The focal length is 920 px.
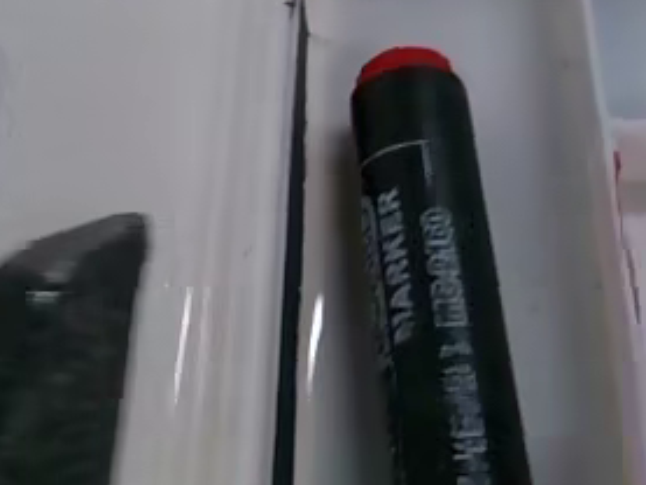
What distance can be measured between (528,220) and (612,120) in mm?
20

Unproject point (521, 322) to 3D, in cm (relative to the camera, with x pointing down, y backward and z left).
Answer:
(1.2, -13.6, -2.9)

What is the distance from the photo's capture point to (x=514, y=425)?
122 mm

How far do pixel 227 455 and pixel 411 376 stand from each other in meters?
0.026

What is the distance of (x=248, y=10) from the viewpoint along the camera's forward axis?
0.151 metres

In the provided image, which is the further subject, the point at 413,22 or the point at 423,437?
the point at 413,22

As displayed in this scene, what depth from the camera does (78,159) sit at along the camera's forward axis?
0.117m

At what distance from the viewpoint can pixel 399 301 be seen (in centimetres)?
12.8

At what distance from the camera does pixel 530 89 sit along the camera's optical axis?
0.498ft

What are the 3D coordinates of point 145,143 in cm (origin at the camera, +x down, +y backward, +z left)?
(-1.4, -12.7, 2.4)

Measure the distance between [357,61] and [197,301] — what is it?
56 millimetres

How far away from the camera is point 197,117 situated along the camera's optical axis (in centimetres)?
13.6

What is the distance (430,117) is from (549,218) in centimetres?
2.5

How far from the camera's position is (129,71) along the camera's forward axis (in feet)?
0.418

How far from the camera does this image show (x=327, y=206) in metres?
0.153

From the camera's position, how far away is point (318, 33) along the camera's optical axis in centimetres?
16.3

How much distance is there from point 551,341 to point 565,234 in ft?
0.057

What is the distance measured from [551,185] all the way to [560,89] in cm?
1.8

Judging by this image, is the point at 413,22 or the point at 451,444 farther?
the point at 413,22

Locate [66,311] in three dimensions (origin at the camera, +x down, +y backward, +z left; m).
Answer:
(0.006, -0.082, 0.023)
